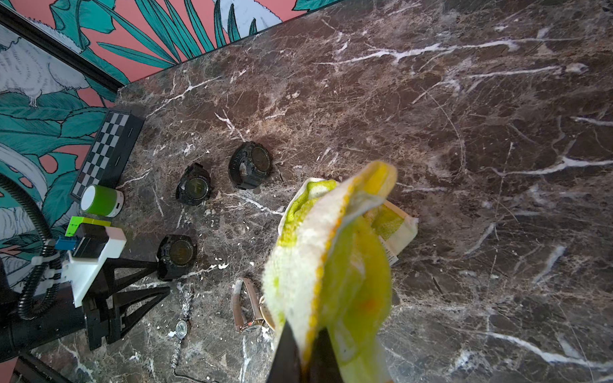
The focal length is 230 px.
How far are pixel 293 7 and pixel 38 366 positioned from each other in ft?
2.934

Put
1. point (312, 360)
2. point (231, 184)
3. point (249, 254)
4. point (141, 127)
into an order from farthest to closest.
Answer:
point (141, 127) → point (231, 184) → point (249, 254) → point (312, 360)

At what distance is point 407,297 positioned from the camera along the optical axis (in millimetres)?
256

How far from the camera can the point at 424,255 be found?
26.0cm

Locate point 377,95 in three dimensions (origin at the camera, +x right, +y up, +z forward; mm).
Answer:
(104, 132, 338)

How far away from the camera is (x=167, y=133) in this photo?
52.9cm

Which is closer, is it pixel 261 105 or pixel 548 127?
pixel 548 127

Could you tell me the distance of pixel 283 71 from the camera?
0.430 meters

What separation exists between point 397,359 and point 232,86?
0.514m

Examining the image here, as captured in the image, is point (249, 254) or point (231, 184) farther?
point (231, 184)

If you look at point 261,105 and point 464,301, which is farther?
point 261,105

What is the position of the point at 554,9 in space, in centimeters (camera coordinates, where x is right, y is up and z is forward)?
(29.3, 20.1, 27.7)

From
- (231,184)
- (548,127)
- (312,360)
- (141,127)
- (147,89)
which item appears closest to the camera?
(312,360)

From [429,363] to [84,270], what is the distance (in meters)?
0.400

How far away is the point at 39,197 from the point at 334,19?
0.824 meters

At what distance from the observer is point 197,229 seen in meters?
0.411

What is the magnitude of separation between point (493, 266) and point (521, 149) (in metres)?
0.123

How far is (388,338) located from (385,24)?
1.380 ft

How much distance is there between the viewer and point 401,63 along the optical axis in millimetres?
337

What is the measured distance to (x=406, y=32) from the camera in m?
0.348

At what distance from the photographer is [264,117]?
41.8 cm

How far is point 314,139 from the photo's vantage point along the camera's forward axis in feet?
1.188

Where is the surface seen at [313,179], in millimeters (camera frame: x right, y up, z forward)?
(10, 17, 341)
